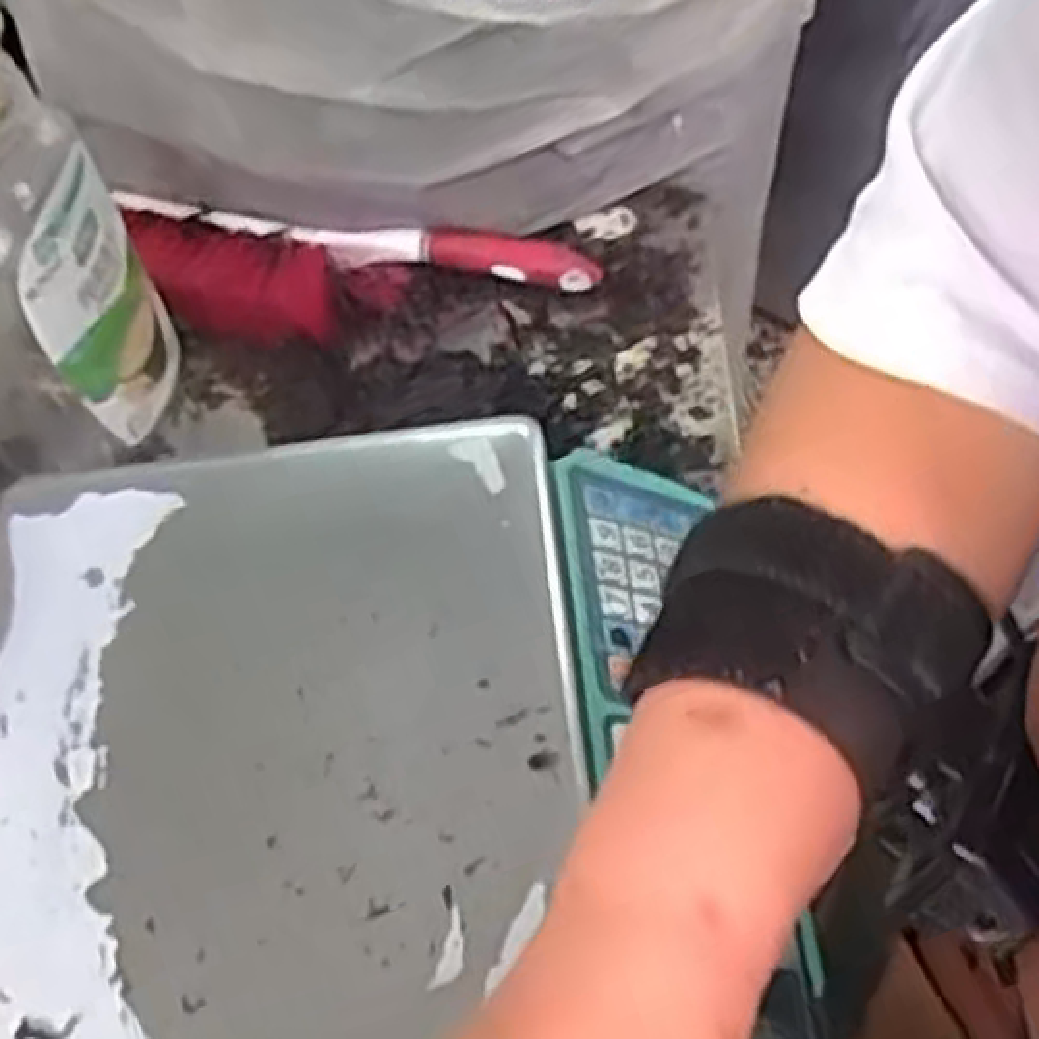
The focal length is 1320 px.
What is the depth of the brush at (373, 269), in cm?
85.8
